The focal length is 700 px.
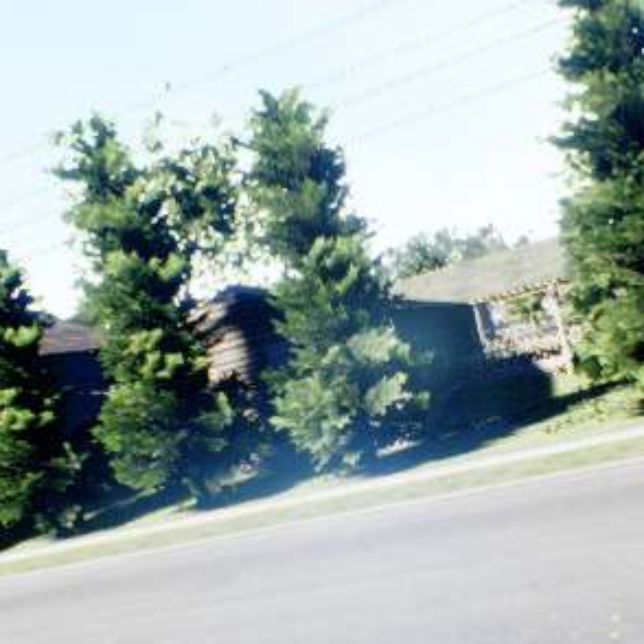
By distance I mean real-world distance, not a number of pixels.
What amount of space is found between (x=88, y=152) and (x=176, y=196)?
72.3 feet

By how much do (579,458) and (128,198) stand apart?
14.6 m

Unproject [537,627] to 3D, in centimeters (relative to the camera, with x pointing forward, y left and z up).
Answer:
(704, -234, -331)

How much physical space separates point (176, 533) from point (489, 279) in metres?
20.8

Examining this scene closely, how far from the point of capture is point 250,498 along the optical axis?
21.0m

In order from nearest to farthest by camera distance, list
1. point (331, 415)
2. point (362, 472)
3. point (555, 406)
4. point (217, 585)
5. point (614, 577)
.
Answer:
point (614, 577) → point (217, 585) → point (331, 415) → point (362, 472) → point (555, 406)

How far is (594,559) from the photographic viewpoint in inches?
336

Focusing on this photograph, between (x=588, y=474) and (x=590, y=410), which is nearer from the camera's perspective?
(x=588, y=474)

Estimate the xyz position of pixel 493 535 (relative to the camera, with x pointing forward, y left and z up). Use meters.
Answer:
(10.76, -2.79, -3.47)

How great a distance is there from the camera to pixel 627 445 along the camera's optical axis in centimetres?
1412

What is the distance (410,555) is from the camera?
10.9m

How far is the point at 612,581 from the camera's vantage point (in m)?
7.71

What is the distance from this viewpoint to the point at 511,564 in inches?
363

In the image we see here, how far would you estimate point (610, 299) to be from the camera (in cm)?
1654

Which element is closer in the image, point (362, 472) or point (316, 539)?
point (316, 539)

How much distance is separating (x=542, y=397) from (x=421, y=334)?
17.4ft

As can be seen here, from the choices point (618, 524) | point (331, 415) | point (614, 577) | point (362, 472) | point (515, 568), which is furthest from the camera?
point (362, 472)

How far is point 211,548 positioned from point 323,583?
18.2 ft

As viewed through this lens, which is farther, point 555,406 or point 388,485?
point 555,406

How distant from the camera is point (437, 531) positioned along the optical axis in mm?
11932

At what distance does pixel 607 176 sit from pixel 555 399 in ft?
31.5

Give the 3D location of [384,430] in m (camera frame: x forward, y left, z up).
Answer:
(19.41, -1.81, -3.12)

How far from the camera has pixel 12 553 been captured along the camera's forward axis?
22.1m
